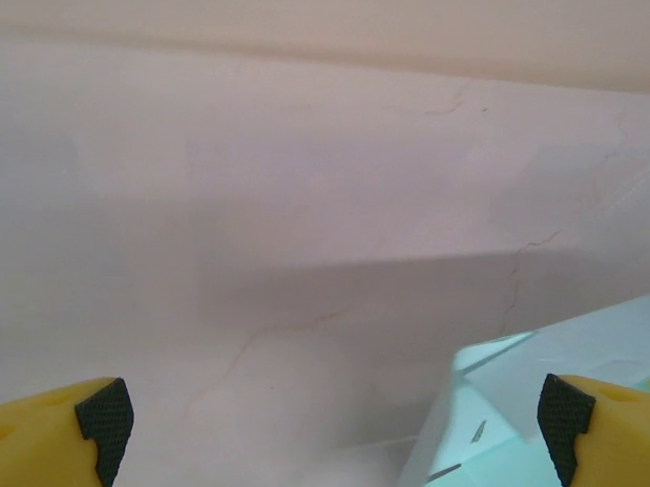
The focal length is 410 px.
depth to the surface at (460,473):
252 millimetres.
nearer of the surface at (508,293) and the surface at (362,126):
The surface at (508,293).
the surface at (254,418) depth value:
249 millimetres.
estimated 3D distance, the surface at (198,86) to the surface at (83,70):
100 millimetres.
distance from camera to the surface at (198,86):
385 millimetres.
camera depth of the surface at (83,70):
366 millimetres.
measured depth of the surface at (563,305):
342 millimetres.
